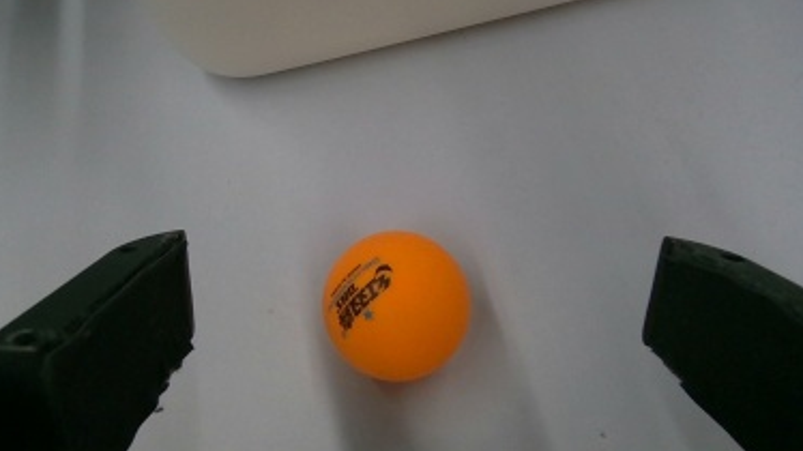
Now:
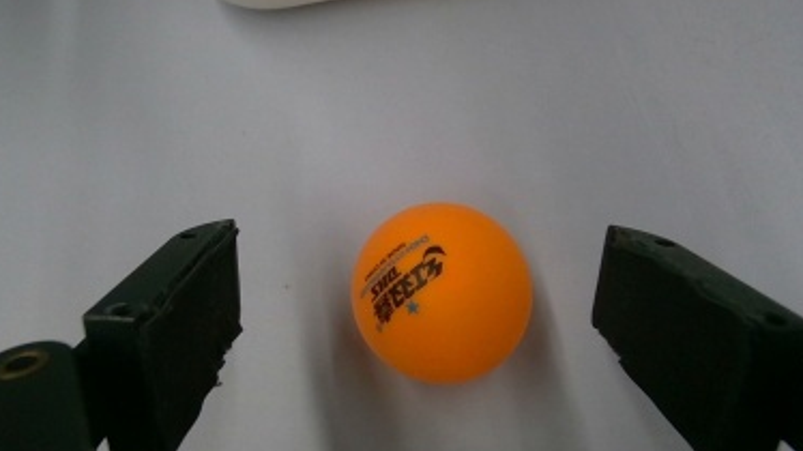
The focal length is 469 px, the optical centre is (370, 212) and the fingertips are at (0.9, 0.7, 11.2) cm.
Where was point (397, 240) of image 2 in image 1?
[355, 262]
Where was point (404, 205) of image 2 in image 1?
[368, 235]
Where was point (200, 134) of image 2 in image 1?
[188, 183]
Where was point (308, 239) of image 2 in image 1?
[285, 266]
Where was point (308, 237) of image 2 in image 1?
[285, 264]
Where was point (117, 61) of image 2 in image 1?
[116, 126]
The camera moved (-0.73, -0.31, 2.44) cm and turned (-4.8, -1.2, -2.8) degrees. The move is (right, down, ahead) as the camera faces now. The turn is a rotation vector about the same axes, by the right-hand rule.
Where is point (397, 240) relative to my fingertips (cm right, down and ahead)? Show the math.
Same point in image 1: (355, 262)
Lens distortion: small
Corrected for the turn = (355, 262) rotated by (4.8, 1.2, 2.8) degrees = (363, 222)
Disparity in x = 363 - 397 = -34 px
Pixels from centre = 363 - 370 = -7 px
Depth = (focal length · move right - pixels from centre · move ahead) / disparity = (469 · (-0.73) - (-7) · 2.44) / (-34) = (-342.37 - (-17.08)) / (-34) = -325.29 / (-34) = 9.6 cm
Right of the camera = (x - centre x) · depth / focal length = (397 - 370) · 9.6 / 469 = 0.6 cm
Down from the camera = (y - centre y) · depth / focal length = (240 - 212) · 9.6 / 469 = 0.6 cm
Offset = (right, down, depth) - fingertips = (0.6, 0.6, 9.6) - (0.9, 0.7, 11.2) = (-0.3, -0.1, -1.6) cm
If I closed now, would that point be between the fingertips? yes
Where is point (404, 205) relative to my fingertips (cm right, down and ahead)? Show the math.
Same point in image 1: (368, 235)
Lens distortion: small
Corrected for the turn = (368, 235) rotated by (4.8, 1.2, 2.8) degrees = (378, 196)
Disparity in x = 378 - 404 = -26 px
Pixels from centre = 378 - 370 = 8 px
Depth = (focal length · move right - pixels from centre · move ahead) / disparity = (469 · (-0.73) - 8 · 2.44) / (-26) = (-342.37 - 19.52) / (-26) = -361.89 / (-26) = 13.9 cm
Right of the camera = (x - centre x) · depth / focal length = (404 - 370) · 13.9 / 469 = 1.0 cm
Down from the camera = (y - centre y) · depth / focal length = (205 - 212) · 13.9 / 469 = -0.2 cm
Offset = (right, down, depth) - fingertips = (1.0, -0.2, 13.9) - (0.9, 0.7, 11.2) = (0.1, -0.9, 2.7) cm
If I closed now, would that point be between the fingertips? no
